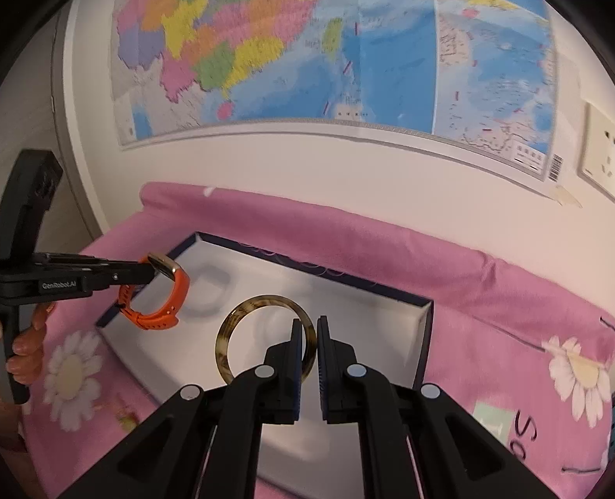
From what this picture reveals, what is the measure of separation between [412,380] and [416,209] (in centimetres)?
18.4

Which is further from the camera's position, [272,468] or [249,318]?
[249,318]

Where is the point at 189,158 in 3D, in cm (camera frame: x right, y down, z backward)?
(-22.3, -17.7, -39.2)

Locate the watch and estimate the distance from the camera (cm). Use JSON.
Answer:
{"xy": [172, 305], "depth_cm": 14.9}

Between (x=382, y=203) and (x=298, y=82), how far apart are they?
0.18m

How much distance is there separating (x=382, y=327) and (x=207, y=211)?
34.1 cm

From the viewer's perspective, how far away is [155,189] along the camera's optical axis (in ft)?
1.52

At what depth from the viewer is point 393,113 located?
0.676 feet

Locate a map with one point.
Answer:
(306, 56)

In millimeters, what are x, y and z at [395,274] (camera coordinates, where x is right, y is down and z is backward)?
(107, 30, -276)

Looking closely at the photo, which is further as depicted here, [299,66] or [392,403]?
[299,66]

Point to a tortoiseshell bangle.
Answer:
[236, 328]

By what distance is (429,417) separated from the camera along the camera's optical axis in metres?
0.05

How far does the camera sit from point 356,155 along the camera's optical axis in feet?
0.83

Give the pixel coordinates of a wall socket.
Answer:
(602, 146)

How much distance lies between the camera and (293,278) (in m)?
0.25

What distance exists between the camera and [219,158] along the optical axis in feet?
1.17

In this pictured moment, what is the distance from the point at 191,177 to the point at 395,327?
0.44 m

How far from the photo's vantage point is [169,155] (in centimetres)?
41.9

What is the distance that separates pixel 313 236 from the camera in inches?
12.40

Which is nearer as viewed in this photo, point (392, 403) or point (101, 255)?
point (392, 403)
